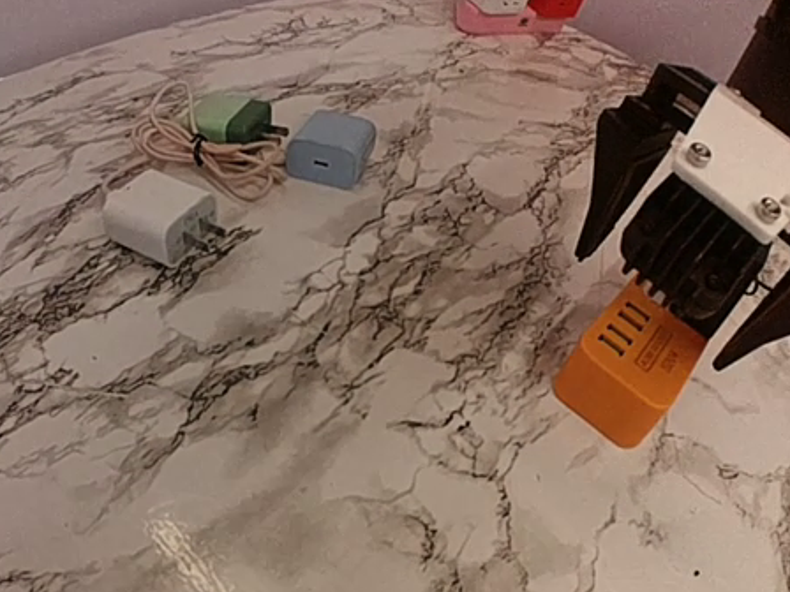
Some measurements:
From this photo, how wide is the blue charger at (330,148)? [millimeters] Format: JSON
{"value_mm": 45}
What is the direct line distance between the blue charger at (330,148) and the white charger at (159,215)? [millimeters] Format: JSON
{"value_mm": 106}
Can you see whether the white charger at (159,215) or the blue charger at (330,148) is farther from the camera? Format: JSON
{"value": "blue charger"}
